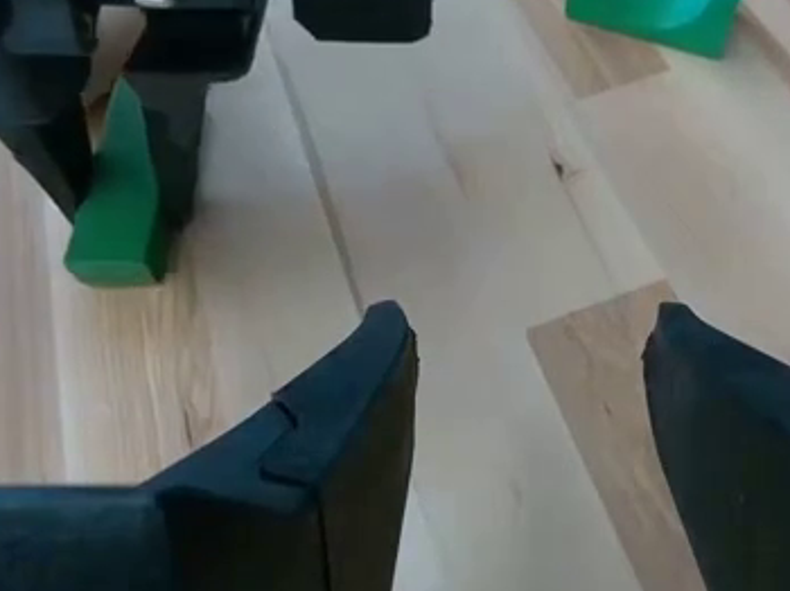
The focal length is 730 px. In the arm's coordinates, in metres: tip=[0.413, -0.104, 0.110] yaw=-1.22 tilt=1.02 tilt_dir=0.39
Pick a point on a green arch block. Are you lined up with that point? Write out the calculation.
Green arch block: at (671, 10)
Spot straight below the gripper: (531, 526)
Gap right in the image ≈ 0.062 m
Gap up in the image ≈ 0.172 m
Image right, in the arm's axes = (cos(yaw), sin(yaw)) = (cos(-1.22), sin(-1.22)) = (0.344, -0.939)
Image up, in the arm's axes = (-sin(yaw), cos(yaw)) = (0.939, 0.344)
Move = gap right · image right + gap up · image up = 0.062 · (0.344, -0.939) + 0.172 · (0.939, 0.344) = (0.183, 0.001) m
New position = tip + move = (0.413, -0.104) + (0.183, 0.001) = (0.596, -0.103) m
Distance to move = √(0.183² + 0.001²) = 0.183 m
Lined up (within 0.02 m)? 0.183 ≥ 0.02, so no
